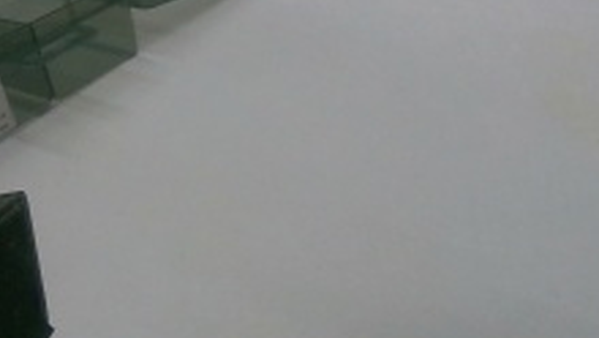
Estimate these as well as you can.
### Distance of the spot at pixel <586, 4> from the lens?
35.8 centimetres.

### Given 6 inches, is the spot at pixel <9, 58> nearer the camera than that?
No.

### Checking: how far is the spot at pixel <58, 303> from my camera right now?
18.9 centimetres.

